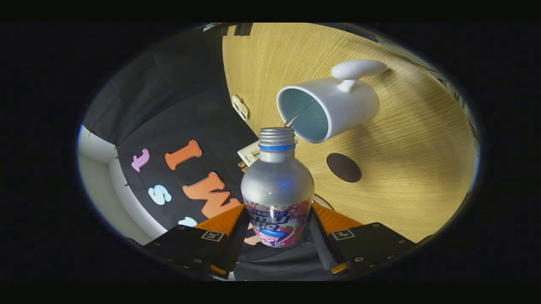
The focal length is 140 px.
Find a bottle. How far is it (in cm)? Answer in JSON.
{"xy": [277, 185], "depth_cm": 9.6}
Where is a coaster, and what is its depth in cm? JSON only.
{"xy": [343, 167], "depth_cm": 22.2}
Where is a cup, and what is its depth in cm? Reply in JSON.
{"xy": [338, 105], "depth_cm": 8.3}
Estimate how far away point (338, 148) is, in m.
0.205
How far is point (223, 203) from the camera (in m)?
0.687
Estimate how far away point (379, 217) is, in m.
0.188
